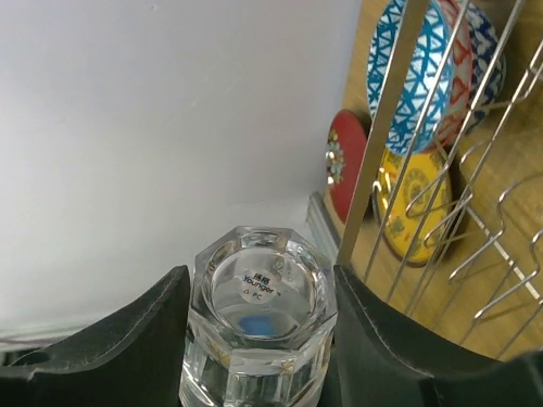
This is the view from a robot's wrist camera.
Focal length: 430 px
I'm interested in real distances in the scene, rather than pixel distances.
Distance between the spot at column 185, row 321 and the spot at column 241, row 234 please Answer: 1.6 inches
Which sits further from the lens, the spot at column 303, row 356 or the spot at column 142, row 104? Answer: the spot at column 142, row 104
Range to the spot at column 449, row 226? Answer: 14.9 inches
